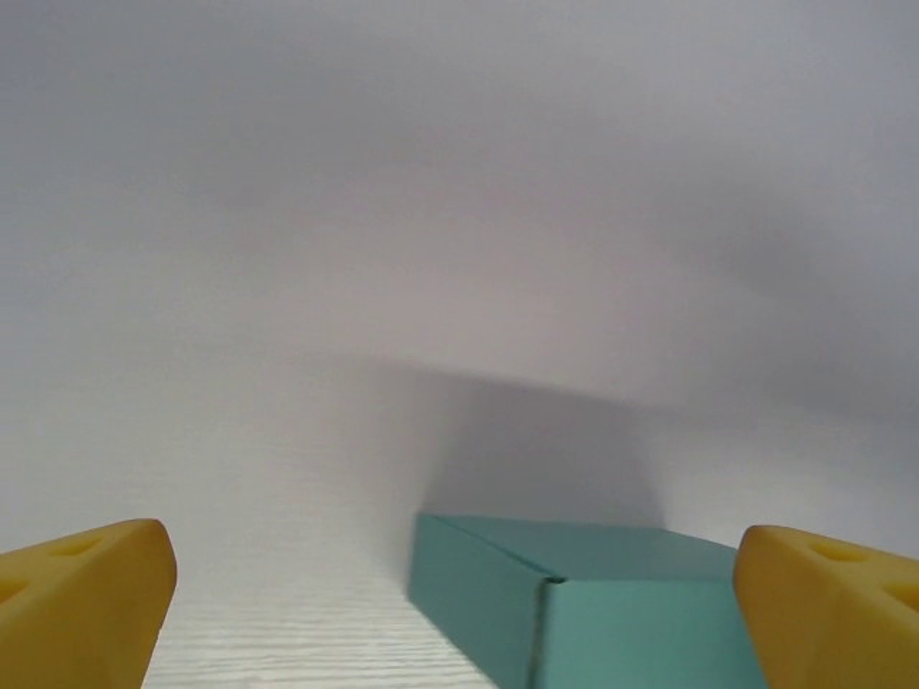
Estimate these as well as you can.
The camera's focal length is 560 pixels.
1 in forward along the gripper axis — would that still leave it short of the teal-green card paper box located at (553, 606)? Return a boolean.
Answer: true
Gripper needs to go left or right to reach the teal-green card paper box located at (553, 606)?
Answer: right
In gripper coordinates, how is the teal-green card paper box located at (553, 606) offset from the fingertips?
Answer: right 1.0 in, down 2.7 in, forward 1.8 in
